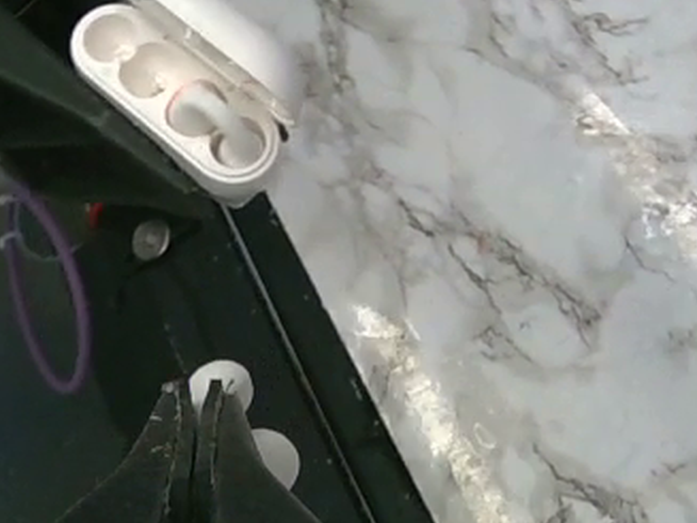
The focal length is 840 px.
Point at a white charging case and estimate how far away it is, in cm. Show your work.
Position in the image: (165, 41)
Edge pixels: (140, 129), (236, 11)
Size in the image = √((236 - 140)² + (129 - 11)²) = 152 px
True size ≈ 3.9 cm
Depth = focal length · true size / size in the image = 840 · 3.9 / 152 = 21.6 cm
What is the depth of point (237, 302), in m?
0.509
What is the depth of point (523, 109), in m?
0.440
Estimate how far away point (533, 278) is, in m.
0.415
